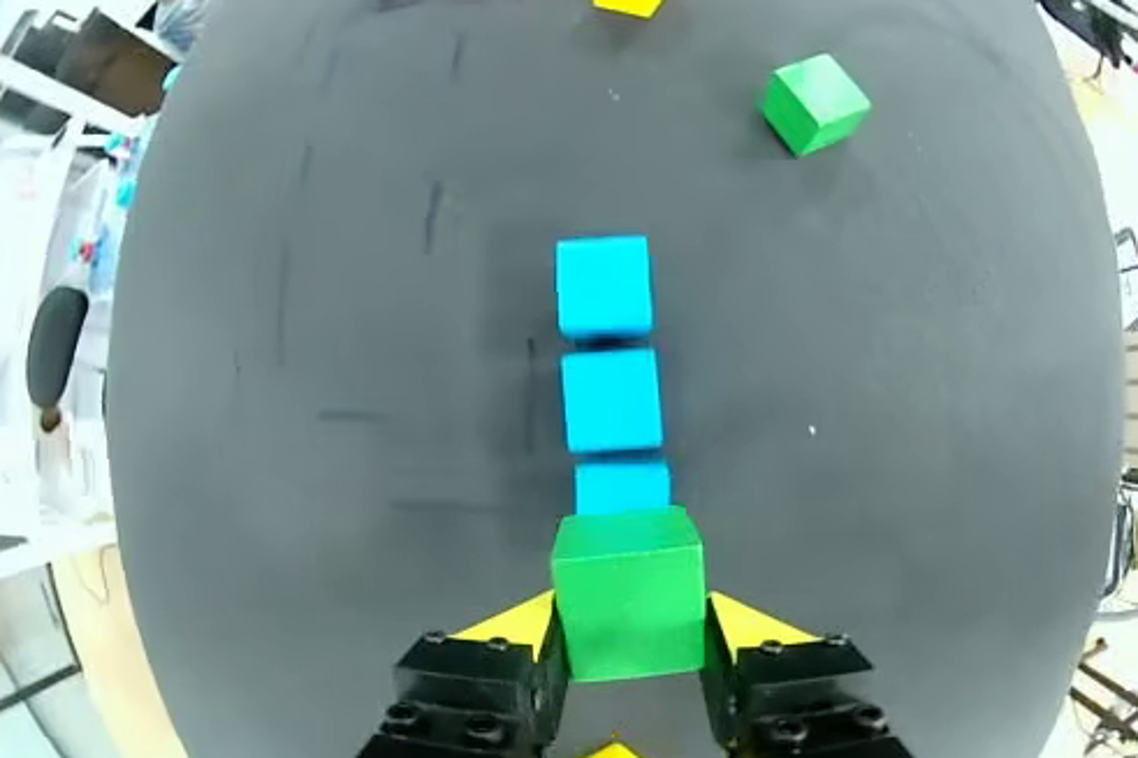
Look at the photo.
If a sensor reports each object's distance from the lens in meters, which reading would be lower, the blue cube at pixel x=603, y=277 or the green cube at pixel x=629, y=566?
the green cube
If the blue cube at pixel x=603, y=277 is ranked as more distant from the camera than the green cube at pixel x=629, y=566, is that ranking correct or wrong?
correct
